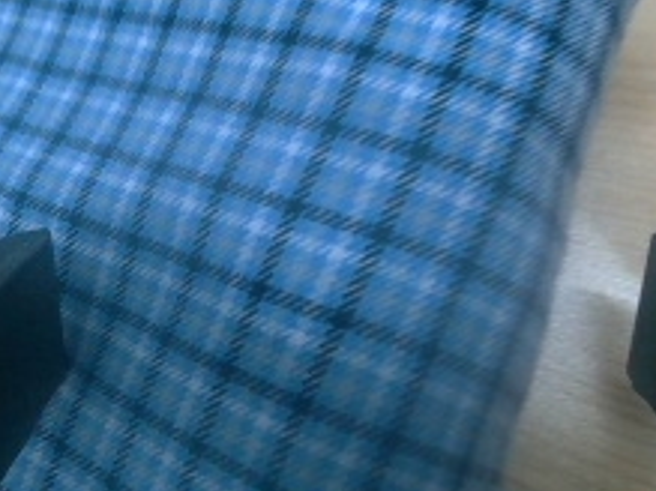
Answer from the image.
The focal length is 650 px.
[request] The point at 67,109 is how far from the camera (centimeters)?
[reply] Roughly 10.2 centimetres.
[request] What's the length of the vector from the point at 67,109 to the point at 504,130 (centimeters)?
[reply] I'd say 6.7 centimetres.
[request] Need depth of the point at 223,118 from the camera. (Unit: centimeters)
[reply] Somewhere near 9.0 centimetres.
